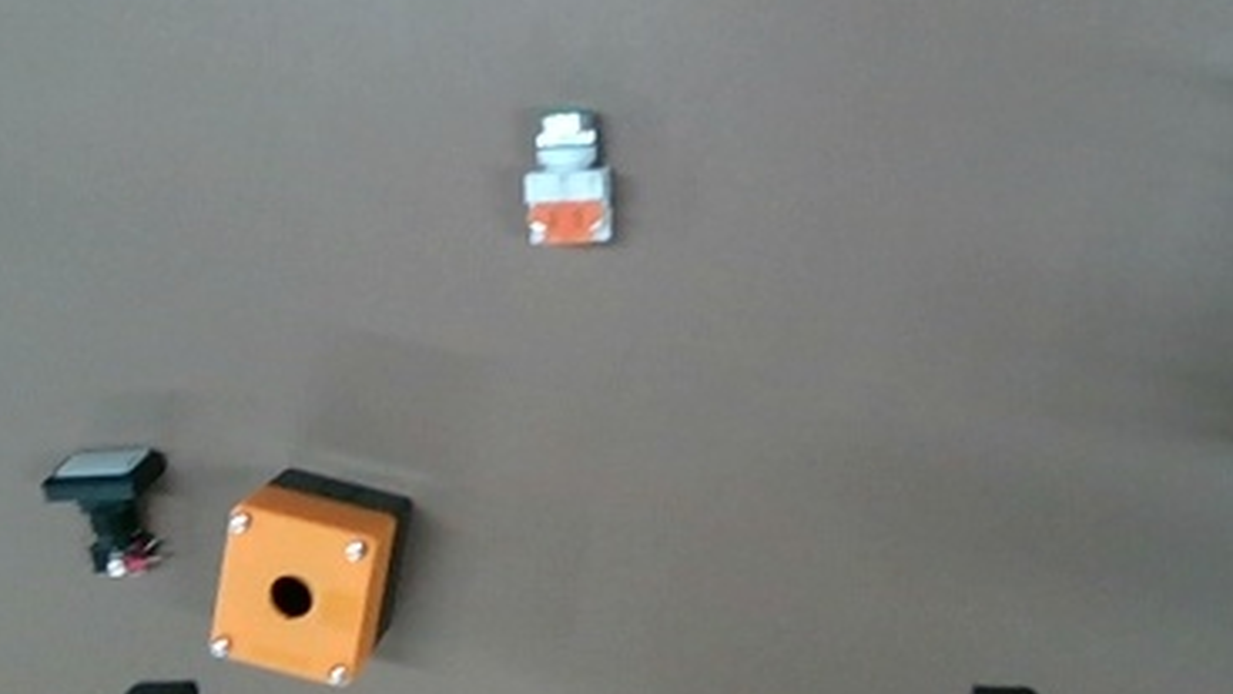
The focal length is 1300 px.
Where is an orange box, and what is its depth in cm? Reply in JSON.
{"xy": [309, 574], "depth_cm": 61.3}
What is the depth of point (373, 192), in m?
0.648
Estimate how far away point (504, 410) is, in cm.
65.8
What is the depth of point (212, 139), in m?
0.652
